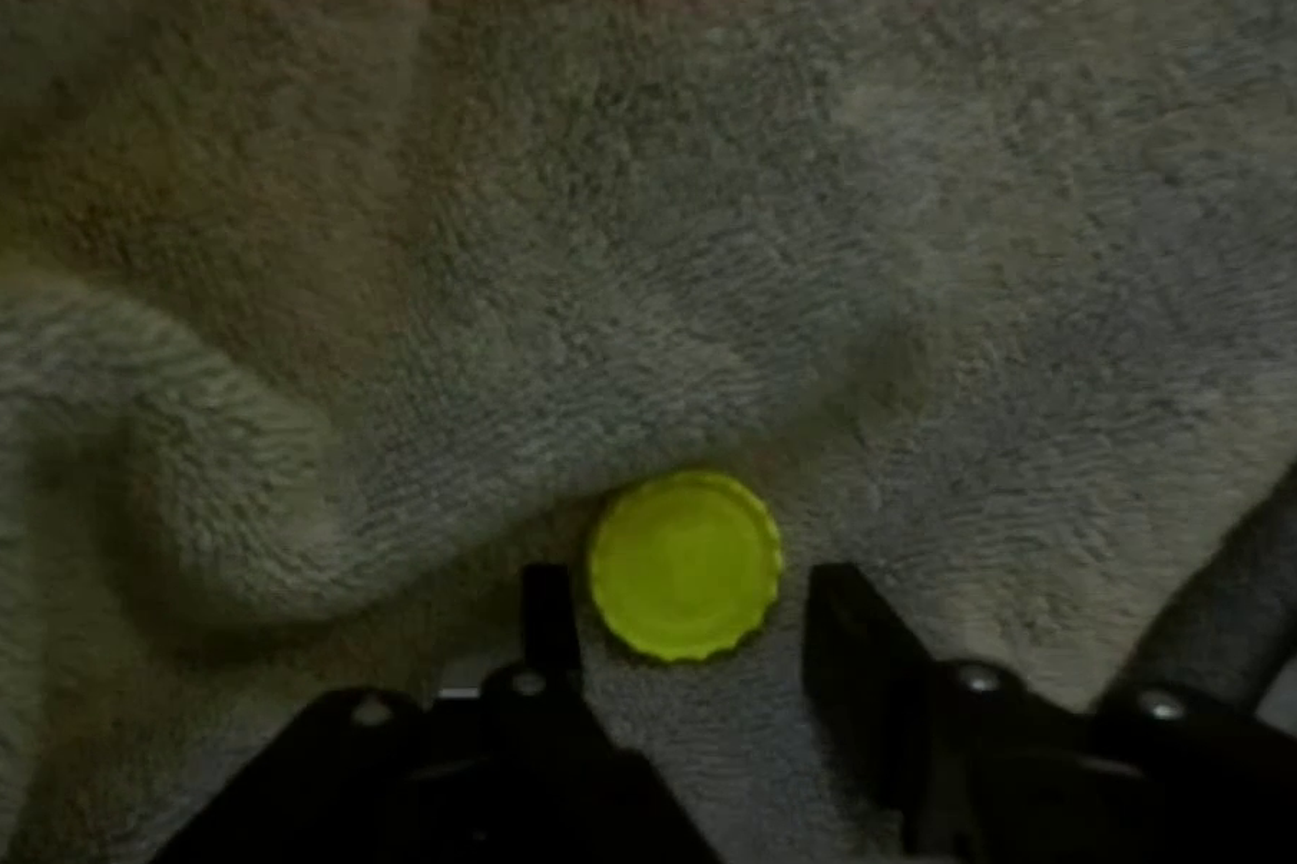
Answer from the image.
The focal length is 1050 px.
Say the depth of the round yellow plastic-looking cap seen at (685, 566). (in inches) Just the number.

6.4

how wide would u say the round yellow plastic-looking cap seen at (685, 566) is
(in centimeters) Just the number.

3.1

